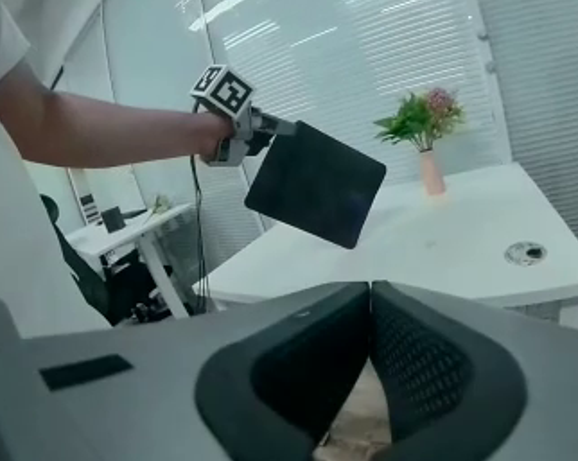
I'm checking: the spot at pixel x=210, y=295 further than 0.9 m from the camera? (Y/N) N.
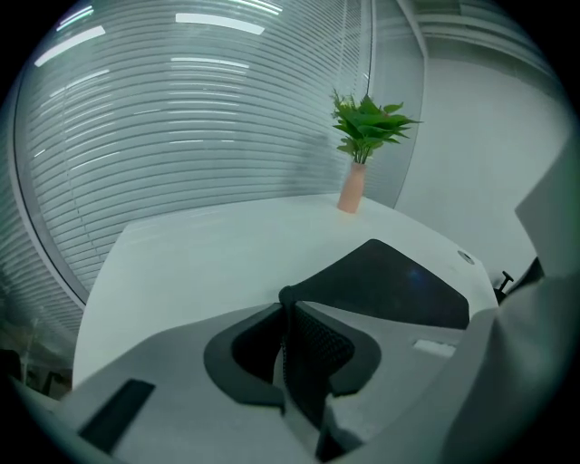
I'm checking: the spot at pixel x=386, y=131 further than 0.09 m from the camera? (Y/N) Y.
